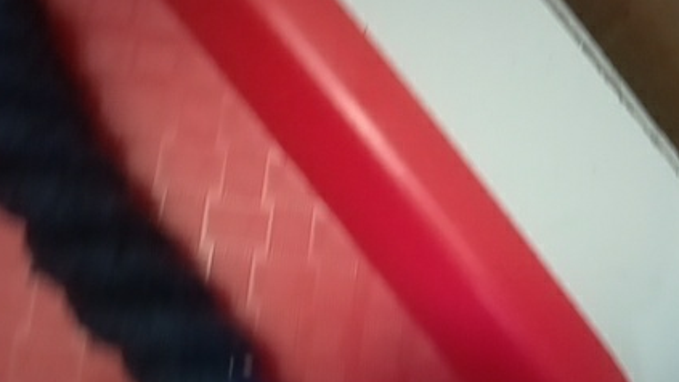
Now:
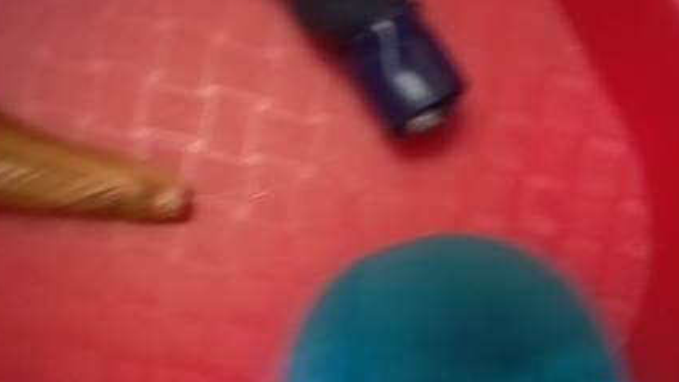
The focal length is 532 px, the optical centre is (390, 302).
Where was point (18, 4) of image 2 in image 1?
out of view
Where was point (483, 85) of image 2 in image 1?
out of view
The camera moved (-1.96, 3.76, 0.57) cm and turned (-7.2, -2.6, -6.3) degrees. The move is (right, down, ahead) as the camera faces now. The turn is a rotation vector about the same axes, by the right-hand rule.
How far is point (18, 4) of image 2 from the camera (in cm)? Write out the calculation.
Same point in image 1: out of view, so can't triangulate
Depth by eye ≈ 7.2 cm
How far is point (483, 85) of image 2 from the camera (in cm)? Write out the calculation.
Same point in image 1: out of view, so can't triangulate
Depth by eye ≈ 8.1 cm
